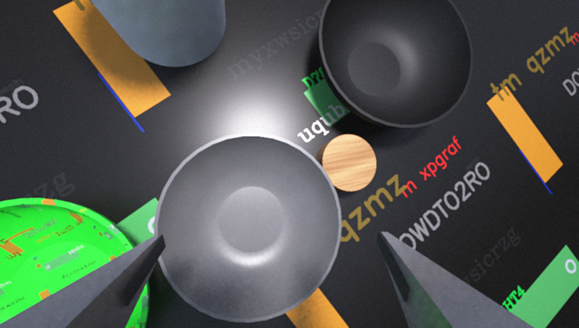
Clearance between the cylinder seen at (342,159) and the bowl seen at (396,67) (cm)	2
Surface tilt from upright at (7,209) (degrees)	17
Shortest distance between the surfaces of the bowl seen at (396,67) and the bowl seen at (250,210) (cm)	6
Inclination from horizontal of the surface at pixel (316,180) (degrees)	60
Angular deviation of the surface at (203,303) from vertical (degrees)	21
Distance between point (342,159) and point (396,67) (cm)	15
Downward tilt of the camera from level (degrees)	78
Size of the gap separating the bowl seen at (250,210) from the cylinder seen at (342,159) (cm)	1
